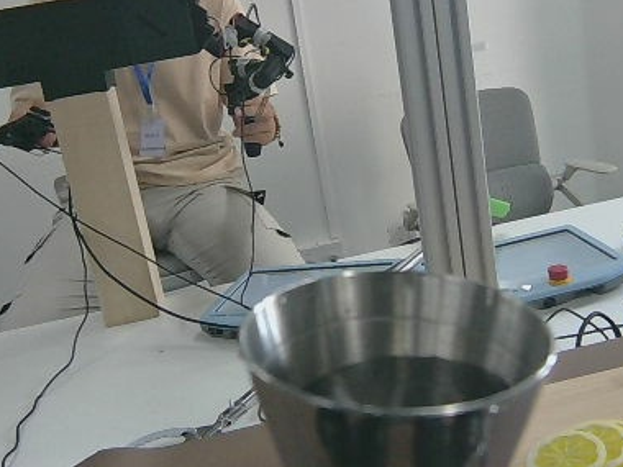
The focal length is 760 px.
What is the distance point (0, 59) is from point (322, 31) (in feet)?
5.001

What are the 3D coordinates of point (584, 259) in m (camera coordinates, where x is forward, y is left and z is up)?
(1.162, -0.418, -0.040)

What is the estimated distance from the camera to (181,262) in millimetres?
1691

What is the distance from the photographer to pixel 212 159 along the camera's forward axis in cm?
174.2

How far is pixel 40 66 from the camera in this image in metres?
1.194

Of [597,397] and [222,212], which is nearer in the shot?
[597,397]

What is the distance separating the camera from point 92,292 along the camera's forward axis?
1.536m

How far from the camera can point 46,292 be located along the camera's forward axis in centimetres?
152.2

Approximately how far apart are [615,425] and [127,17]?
93.2 centimetres

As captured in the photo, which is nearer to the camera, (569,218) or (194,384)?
(194,384)

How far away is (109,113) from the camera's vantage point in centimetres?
123.4

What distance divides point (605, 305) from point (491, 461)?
86.7 centimetres

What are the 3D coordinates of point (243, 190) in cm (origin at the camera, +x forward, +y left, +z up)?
(171.3, 15.2, 9.6)

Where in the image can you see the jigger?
[395, 428]

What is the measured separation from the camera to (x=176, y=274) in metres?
1.675

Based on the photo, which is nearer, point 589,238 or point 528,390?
point 528,390

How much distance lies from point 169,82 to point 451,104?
1168 millimetres

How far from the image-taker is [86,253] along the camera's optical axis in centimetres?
128.0
